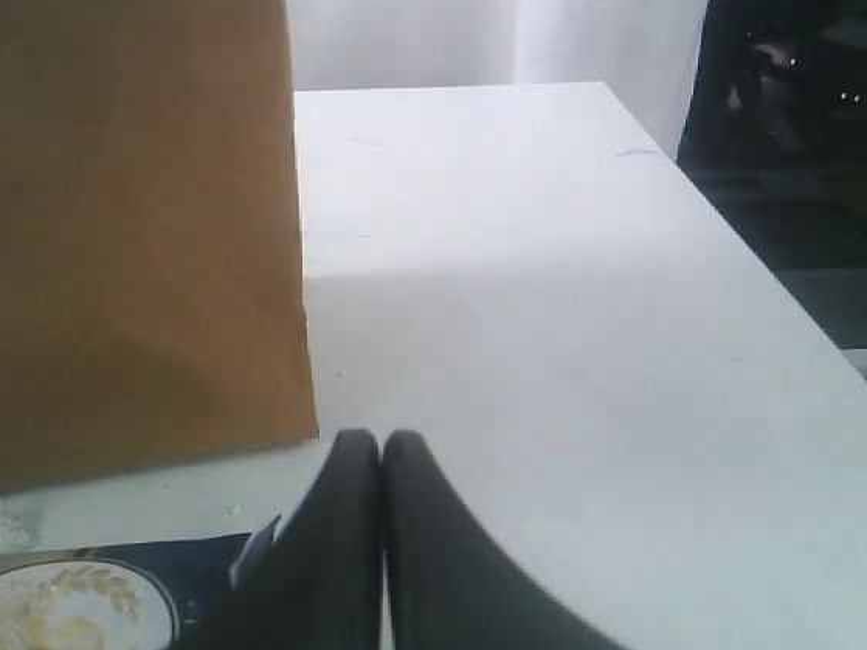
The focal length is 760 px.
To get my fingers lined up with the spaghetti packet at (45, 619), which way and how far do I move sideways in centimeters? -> left 11.3
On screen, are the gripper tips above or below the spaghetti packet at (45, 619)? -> above
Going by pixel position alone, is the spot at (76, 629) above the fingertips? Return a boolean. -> false
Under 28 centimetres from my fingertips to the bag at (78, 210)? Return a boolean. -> true
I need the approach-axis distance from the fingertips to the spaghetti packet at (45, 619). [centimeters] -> 11.5
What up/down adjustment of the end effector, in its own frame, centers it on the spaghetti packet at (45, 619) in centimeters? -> down 13.4
